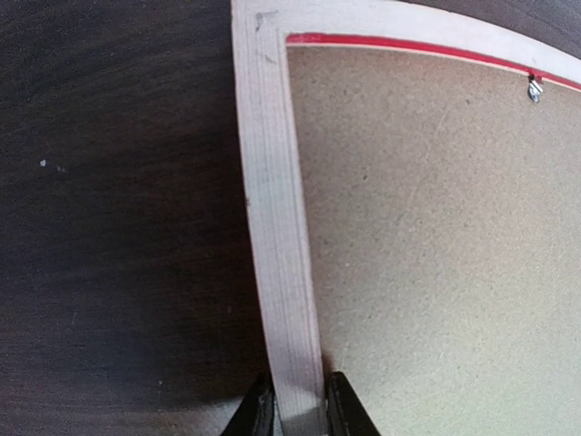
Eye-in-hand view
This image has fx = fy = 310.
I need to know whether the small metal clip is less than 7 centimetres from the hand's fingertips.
no
